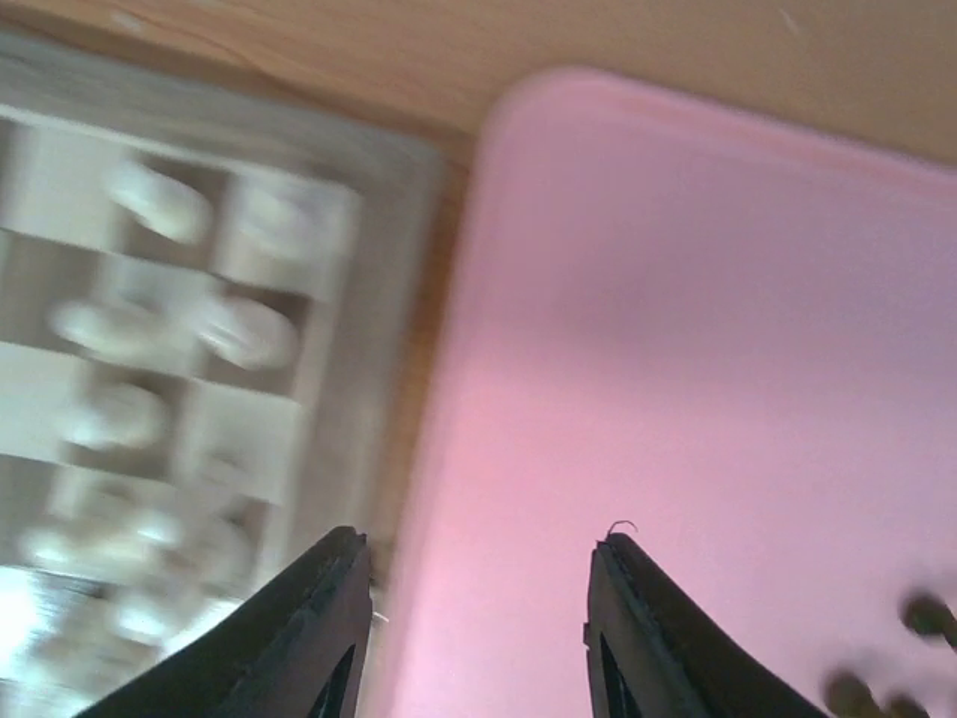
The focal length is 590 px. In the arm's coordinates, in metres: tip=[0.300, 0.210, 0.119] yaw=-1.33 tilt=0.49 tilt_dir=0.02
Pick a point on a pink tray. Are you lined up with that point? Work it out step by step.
Pink tray: pixel (699, 350)
Where the gripper would land: (451, 466)
Error right in the image: about 0.089 m
Error up in the image: about 0.040 m
Image right, in the arm's axes = (cos(yaw), sin(yaw)) = (cos(-1.33), sin(-1.33)) = (0.238, -0.971)
Image up, in the arm's axes = (-sin(yaw), cos(yaw)) = (0.971, 0.238)
Move = error right * image right + error up * image up = 0.089 * (0.238, -0.971) + 0.040 * (0.971, 0.238) = (0.060, -0.077) m
Goal = tip + move = (0.300, 0.210) + (0.060, -0.077) = (0.360, 0.133) m
Distance to move = sqrt(0.060^2 + (-0.077)^2) = 0.098 m
Lined up (within 0.02 m)? 0.098 >= 0.02, so no
